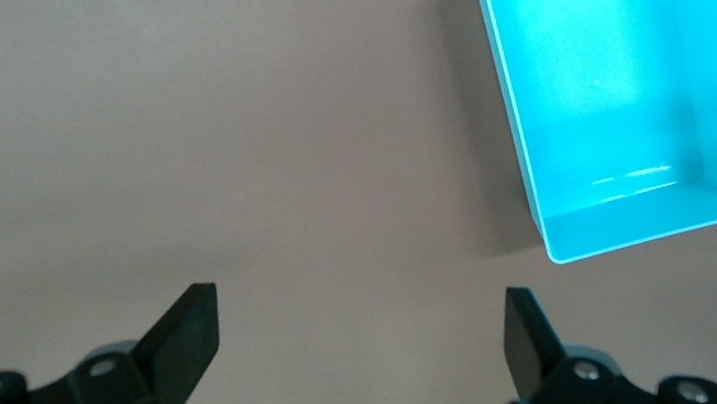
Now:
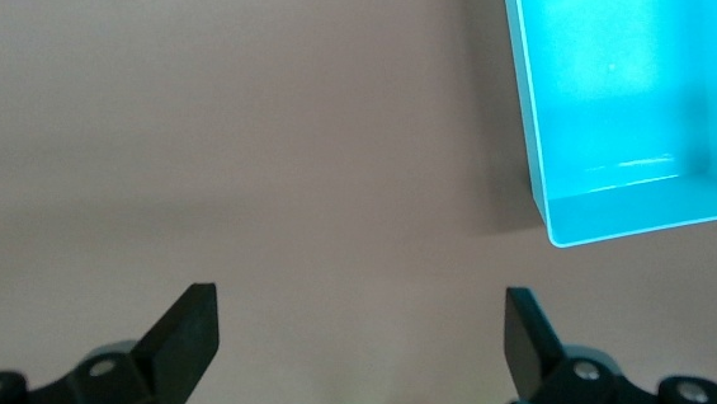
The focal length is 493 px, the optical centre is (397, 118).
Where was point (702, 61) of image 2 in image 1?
[683, 70]
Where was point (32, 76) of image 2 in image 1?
[39, 134]
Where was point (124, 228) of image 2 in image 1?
[134, 275]
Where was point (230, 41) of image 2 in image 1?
[225, 86]
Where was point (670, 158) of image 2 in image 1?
[665, 166]
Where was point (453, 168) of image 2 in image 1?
[450, 193]
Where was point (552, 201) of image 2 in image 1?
[548, 219]
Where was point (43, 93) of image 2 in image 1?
[50, 149]
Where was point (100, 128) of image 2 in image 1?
[106, 180]
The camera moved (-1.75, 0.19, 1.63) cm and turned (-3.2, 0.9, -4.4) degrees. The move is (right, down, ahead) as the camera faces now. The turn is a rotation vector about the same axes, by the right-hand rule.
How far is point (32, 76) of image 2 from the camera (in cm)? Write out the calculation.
Match in image 1: (39, 134)
Lens distortion: small
With the camera's turn undone = (39, 134) rotated by (3.2, -0.9, 4.4) degrees = (27, 78)
Shift in x = 27 − 32 = -5 px, too small to triangulate
Estimated depth ≈ 58.4 cm
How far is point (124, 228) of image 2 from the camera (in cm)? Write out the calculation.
Match in image 1: (134, 275)
Lens distortion: small
With the camera's turn undone = (134, 275) rotated by (3.2, -0.9, 4.4) degrees = (118, 226)
Shift in x = 118 − 124 = -6 px, too small to triangulate
Estimated depth ≈ 62.4 cm
